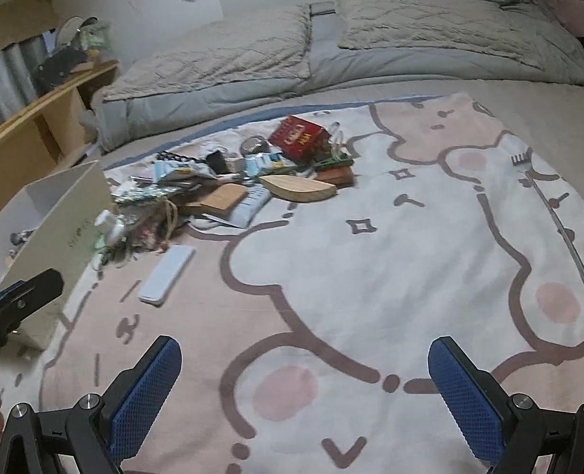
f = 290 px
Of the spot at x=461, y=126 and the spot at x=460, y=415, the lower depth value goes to the spot at x=460, y=415.
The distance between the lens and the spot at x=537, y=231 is 8.7 in.
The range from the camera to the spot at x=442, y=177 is 12.6 in.
